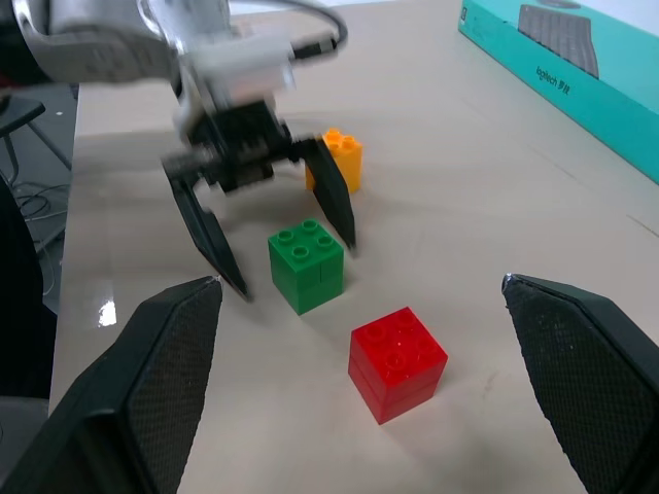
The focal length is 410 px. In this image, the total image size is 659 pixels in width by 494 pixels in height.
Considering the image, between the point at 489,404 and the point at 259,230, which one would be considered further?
the point at 259,230

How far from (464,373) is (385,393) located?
0.058 meters

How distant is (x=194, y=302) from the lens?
81mm

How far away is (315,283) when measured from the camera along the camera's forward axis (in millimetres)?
215

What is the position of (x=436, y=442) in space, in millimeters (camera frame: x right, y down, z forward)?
(48, 84, 174)

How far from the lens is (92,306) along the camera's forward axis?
0.749 ft

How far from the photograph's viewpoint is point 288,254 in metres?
0.207

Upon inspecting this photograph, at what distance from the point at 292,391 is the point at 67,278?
0.514ft

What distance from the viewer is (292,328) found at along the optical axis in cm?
21.7

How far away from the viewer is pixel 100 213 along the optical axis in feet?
0.934

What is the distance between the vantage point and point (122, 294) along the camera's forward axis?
9.20 inches

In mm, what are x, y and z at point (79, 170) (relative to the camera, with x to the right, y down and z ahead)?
(-195, -60, 324)

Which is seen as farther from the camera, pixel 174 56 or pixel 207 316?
pixel 174 56

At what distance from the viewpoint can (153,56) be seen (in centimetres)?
23.7

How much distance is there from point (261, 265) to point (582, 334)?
0.197 m

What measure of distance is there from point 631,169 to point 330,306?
29.2 centimetres

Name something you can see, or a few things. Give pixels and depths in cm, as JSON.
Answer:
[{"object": "yellow-orange cube", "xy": [337, 156], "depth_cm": 27.1}]
